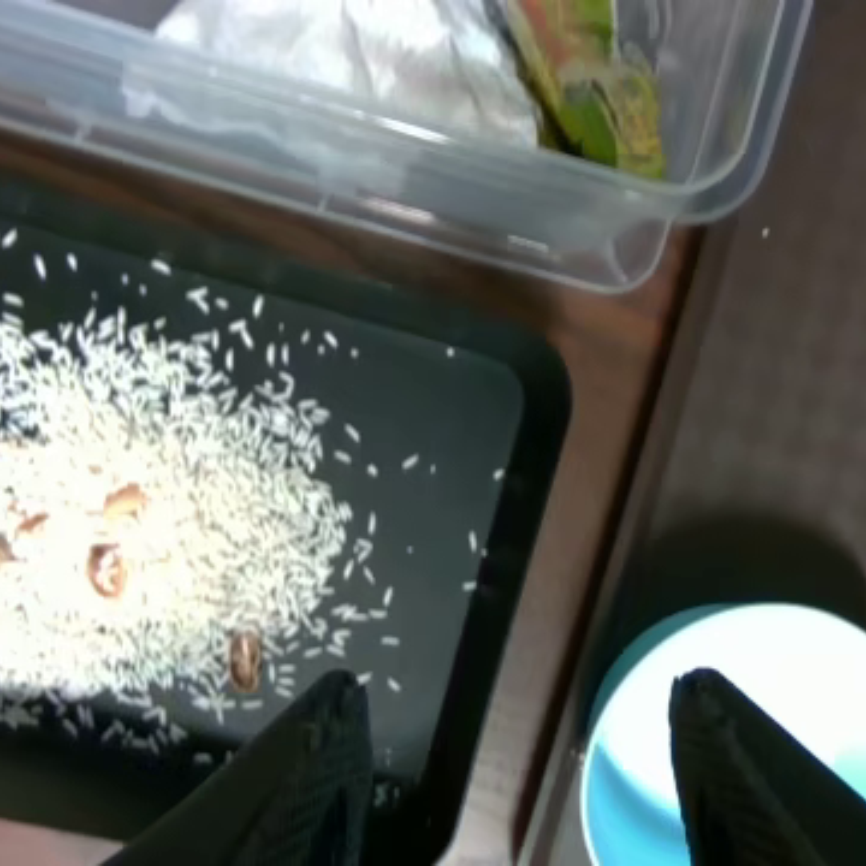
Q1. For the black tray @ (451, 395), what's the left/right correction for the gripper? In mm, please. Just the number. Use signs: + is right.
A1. -22

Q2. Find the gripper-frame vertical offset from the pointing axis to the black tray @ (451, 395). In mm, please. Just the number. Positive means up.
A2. -40

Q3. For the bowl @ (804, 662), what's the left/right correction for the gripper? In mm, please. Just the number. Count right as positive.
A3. +107

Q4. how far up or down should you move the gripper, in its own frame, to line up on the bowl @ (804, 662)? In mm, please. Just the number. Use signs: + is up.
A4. -128

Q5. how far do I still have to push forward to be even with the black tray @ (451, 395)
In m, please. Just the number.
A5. 0.190

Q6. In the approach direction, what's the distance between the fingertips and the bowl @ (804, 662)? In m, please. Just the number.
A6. 0.149

